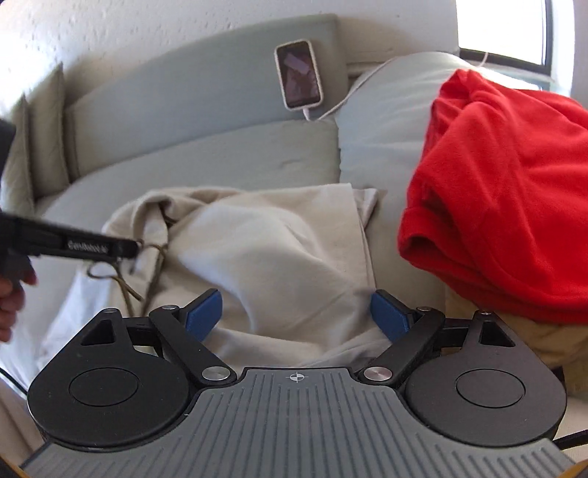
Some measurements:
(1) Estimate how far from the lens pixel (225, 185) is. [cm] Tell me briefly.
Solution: Pixel (225, 185) has a depth from the camera of 37.3 cm.
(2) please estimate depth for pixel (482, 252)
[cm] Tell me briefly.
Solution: Seen from the camera, pixel (482, 252) lies at a depth of 10.2 cm.
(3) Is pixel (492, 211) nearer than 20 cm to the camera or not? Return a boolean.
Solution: true
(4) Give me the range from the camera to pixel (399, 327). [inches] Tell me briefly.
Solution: The distance between the lens and pixel (399, 327) is 3.9 in.
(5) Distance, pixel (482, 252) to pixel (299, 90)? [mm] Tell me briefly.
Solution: The distance of pixel (482, 252) from pixel (299, 90) is about 512 mm.
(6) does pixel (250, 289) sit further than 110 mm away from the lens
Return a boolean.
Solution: true
